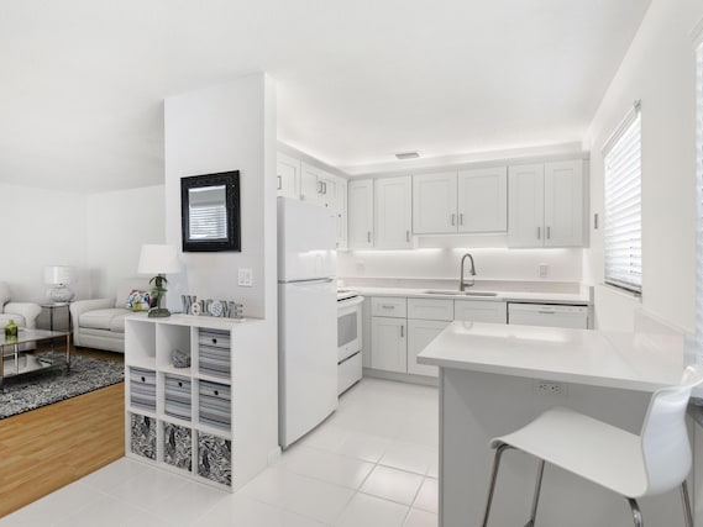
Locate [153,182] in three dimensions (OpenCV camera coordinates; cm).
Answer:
(-290, -119, 560)

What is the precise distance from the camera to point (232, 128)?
8.15 feet

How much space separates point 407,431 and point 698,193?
2276mm

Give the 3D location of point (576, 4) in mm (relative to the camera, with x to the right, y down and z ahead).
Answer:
(1030, -1189, 1781)

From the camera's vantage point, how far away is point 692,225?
139cm

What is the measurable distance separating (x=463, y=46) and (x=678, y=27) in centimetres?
93

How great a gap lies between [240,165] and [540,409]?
211 cm

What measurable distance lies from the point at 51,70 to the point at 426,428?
136 inches

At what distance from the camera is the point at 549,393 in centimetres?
152

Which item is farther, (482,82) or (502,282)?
(502,282)

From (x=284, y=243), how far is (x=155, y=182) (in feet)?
13.3

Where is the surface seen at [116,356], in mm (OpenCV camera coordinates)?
(-3016, 1191, 4901)

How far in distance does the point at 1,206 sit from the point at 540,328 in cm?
689

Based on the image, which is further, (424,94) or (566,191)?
(566,191)

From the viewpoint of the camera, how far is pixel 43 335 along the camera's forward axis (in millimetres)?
4111

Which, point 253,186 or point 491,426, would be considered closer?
point 491,426

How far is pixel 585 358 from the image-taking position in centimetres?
138

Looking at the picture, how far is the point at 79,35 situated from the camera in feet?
6.41

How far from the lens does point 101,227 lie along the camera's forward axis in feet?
20.7

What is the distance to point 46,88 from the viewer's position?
2546 mm

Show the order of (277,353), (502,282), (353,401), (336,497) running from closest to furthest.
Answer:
(336,497) < (277,353) < (353,401) < (502,282)

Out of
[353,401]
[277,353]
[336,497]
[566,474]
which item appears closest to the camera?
[566,474]

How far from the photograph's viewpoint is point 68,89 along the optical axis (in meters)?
2.57
